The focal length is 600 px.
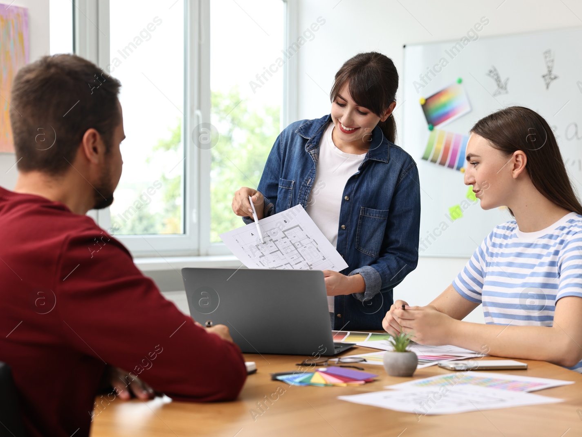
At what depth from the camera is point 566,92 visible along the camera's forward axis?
129 inches

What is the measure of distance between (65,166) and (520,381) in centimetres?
94

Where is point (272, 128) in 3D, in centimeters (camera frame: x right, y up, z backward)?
(-12, 61, -406)

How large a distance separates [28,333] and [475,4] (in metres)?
3.31

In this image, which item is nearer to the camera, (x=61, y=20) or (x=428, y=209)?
(x=61, y=20)

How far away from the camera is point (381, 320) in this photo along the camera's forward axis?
1873 mm

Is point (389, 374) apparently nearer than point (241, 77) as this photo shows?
Yes

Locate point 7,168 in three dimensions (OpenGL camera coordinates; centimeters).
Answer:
(-116, 21, -246)

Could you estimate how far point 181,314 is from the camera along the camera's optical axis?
35.4 inches

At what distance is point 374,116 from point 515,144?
442mm

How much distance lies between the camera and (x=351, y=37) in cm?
391

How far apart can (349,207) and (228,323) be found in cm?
63

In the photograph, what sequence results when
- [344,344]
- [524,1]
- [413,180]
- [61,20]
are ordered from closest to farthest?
[344,344] → [413,180] → [61,20] → [524,1]

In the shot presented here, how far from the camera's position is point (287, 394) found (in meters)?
1.09

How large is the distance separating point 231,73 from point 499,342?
107 inches

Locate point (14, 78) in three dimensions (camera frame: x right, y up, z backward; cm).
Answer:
(-47, 24, -101)

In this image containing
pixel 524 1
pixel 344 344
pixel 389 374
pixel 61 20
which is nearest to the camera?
pixel 389 374

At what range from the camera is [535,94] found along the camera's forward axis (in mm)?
3344

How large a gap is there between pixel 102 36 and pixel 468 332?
234 centimetres

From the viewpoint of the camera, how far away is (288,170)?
6.53 ft

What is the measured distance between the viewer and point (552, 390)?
44.4 inches

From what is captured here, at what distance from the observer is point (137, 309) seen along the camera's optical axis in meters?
0.86

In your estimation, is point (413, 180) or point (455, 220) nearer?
point (413, 180)
